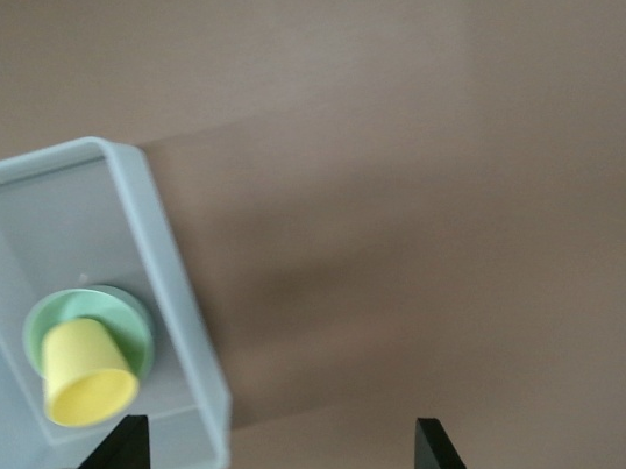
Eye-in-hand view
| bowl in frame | True |
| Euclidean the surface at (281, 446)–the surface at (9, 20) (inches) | 21.1 |
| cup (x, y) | (83, 371) |
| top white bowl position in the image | Top white bowl not found |
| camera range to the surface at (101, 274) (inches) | 19.0 |
